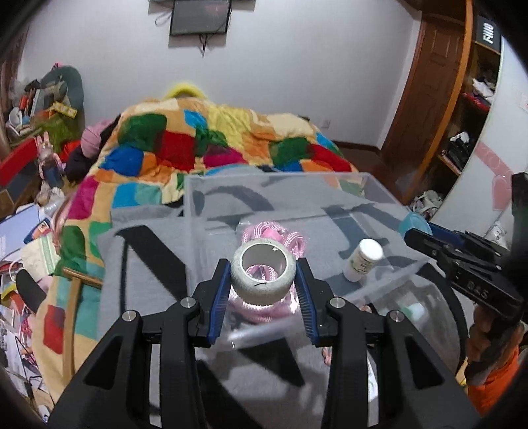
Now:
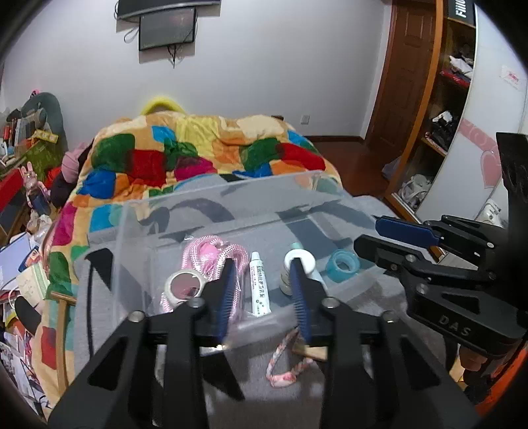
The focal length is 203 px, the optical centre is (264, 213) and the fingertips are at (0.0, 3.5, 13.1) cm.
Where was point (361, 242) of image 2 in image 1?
[411, 233]
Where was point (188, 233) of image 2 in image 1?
[241, 218]
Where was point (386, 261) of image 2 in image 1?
[429, 247]
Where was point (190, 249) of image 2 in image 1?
[253, 233]
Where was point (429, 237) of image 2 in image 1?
[456, 240]
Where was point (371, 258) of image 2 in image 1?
[417, 246]
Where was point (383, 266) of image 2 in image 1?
[426, 252]
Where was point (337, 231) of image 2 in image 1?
[375, 231]
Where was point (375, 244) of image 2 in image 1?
[422, 235]
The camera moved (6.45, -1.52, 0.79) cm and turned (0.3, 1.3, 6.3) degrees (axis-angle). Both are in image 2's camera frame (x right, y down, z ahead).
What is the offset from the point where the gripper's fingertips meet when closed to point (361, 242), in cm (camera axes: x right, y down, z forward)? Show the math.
In image 1: (411, 233)
Lens distortion: too large to triangulate
Depth: about 13.5 cm
Right of the camera: about 7.1 cm
Down from the camera: about 2.1 cm
Offset = (right, down, depth) - fingertips = (7.1, 2.1, 13.5) - (0.0, 3.5, 13.1) = (7.1, -1.4, 0.4) cm
Would closing now pinch that exact spot? no
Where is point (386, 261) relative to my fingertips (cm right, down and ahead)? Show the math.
In image 1: (429, 247)
Lens distortion: too large to triangulate
Depth: about 11.1 cm
Right of the camera: about 7.9 cm
Down from the camera: about 3.1 cm
Offset = (right, down, depth) - fingertips = (7.9, 3.1, 11.1) - (0.0, 3.5, 13.1) = (7.9, -0.4, -2.0) cm
Would closing now pinch that exact spot? no
